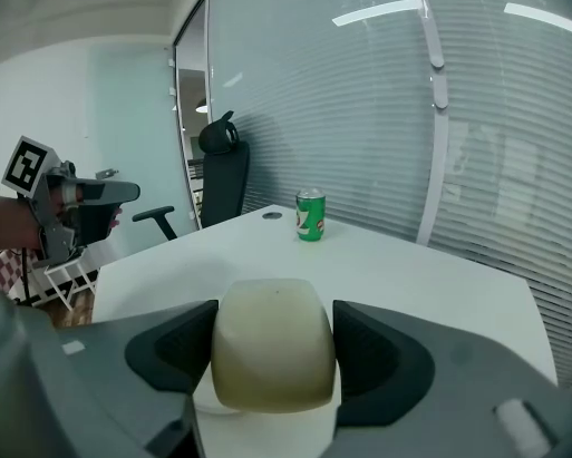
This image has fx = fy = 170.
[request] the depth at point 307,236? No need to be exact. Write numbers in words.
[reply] fifteen inches
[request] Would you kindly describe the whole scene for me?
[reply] A pale, rounded block-like object is held between the dark pads of a gripper in front of a white table with a green drink can on it. Behind the table are a black office chair and glass panels with horizontal stripes. At the left, a hand holds another gripper device with a square marker on it.
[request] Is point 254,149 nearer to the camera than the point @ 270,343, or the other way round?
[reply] the point @ 270,343
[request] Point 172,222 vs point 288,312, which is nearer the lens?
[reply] point 288,312
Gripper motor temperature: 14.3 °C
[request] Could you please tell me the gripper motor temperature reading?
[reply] 14.3 °C
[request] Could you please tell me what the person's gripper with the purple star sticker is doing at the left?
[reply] The gripper at the left carries a black-and-white square marker rather than a purple star sticker, and it is being held up in the air.
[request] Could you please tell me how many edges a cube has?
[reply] A cube has twelve edges.
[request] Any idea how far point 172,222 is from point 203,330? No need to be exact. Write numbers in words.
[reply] eighty inches
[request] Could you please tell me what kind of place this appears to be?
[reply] An office-like room
